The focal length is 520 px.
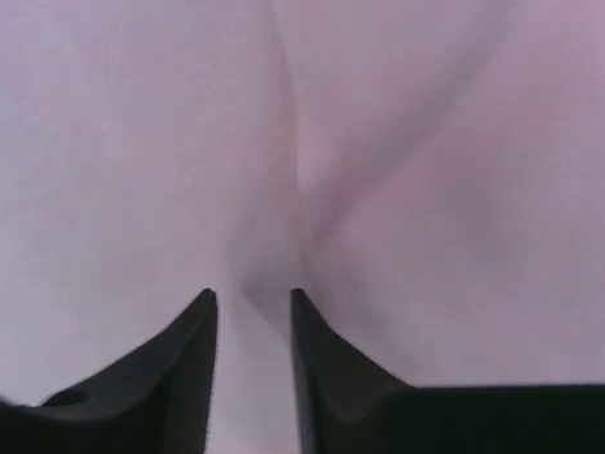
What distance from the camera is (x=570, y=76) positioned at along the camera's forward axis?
12.8cm

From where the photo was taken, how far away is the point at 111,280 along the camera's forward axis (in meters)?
0.174

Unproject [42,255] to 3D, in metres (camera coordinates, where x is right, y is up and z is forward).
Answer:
(-0.092, -0.010, 0.175)

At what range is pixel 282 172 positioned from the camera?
14.9 cm

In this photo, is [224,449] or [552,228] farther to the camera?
[224,449]

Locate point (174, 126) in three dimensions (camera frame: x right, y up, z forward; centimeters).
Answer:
(-3.7, 2.9, 14.9)

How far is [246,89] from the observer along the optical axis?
0.142m

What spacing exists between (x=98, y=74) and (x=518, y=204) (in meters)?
0.124

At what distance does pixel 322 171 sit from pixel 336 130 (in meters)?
0.012

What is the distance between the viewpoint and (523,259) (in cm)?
14.7

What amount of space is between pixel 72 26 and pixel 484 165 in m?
0.121

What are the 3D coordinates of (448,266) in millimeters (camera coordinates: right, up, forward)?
(42, -11, 152)

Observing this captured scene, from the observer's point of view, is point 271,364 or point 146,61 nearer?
point 146,61

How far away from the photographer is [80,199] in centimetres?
16.4

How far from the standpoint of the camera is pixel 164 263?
0.551 feet

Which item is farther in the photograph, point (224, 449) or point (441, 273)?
point (224, 449)

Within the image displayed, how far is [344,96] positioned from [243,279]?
0.065 metres

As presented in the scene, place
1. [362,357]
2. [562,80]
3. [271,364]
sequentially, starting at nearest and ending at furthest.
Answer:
[362,357]
[562,80]
[271,364]

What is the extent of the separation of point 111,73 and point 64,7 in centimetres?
2.2

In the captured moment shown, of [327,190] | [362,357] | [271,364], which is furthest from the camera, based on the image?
[271,364]

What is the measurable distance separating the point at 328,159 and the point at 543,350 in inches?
3.42

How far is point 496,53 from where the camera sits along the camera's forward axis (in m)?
0.128

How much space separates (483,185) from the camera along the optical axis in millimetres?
141
